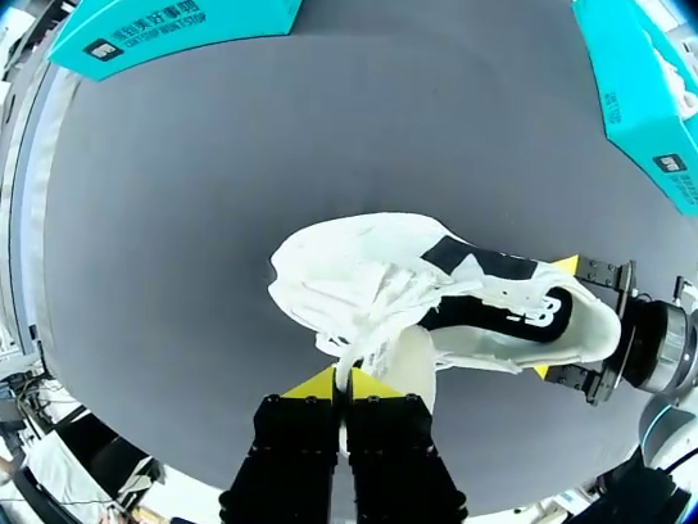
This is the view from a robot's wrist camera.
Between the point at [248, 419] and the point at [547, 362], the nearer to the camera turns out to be the point at [547, 362].
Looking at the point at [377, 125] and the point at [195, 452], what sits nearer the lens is the point at [377, 125].
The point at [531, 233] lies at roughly 233 mm from the camera.
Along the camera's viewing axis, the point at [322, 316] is 189 mm out.
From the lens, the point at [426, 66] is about 216 mm away.
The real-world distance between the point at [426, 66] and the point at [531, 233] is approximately 202 mm.
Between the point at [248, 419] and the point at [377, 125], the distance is 351 mm.
